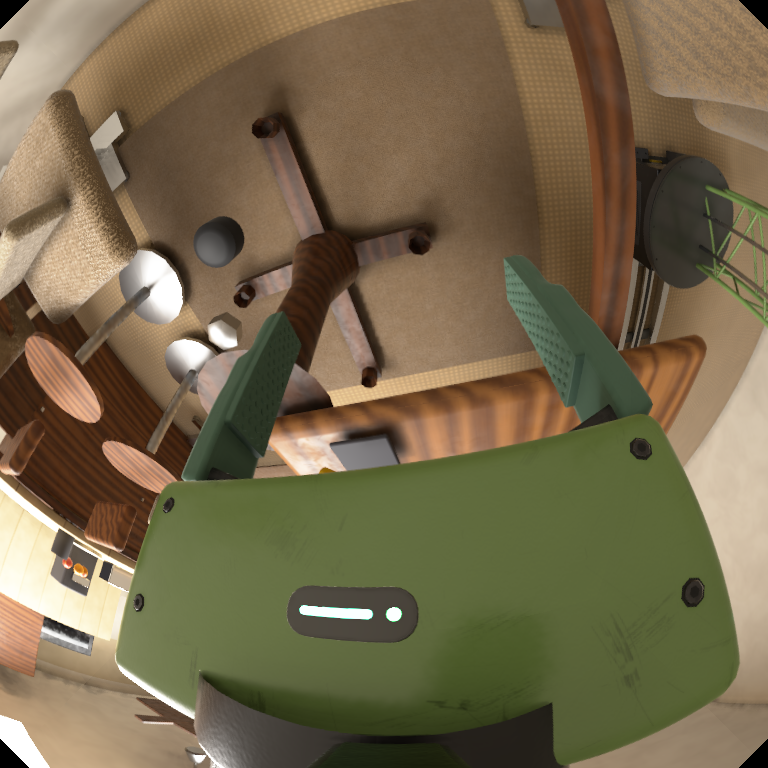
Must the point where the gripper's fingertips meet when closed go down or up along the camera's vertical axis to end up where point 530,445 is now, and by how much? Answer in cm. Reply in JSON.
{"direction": "down", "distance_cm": 4.8}

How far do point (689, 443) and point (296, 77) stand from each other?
3.634m

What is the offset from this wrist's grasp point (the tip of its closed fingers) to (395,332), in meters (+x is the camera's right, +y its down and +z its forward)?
(0.041, -0.167, 1.098)

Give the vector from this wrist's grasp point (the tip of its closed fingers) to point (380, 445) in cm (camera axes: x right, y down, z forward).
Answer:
(-1.0, 12.5, 30.2)

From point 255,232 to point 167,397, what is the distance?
119.5 cm

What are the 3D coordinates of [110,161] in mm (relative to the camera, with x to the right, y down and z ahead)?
(-1028, -836, 643)

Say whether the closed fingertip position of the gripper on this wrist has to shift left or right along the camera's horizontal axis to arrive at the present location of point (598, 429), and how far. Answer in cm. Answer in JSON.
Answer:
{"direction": "right", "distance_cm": 3.1}

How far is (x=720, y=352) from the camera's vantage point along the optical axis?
119.8cm

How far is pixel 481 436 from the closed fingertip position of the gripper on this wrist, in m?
0.373

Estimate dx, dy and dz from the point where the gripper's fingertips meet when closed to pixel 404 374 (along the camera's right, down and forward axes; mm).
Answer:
(86, -4, 1249)

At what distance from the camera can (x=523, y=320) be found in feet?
0.383

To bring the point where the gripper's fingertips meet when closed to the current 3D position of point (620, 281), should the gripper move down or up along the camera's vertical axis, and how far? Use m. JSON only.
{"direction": "up", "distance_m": 0.100}

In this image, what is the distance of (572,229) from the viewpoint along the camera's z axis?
0.905m

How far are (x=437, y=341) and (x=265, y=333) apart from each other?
1.173 meters

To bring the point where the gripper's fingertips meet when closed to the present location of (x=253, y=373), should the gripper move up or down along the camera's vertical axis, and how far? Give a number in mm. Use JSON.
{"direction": "down", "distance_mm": 34}

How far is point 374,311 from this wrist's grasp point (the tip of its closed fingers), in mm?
1061

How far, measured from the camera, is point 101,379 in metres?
1.207

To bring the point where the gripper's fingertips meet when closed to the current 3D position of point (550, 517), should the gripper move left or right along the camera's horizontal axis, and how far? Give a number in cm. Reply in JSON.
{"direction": "right", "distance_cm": 1.8}

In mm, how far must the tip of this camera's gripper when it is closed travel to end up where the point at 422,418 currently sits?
312

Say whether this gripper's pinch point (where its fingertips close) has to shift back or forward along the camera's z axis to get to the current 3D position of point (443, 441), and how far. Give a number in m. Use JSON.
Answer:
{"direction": "forward", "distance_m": 0.332}
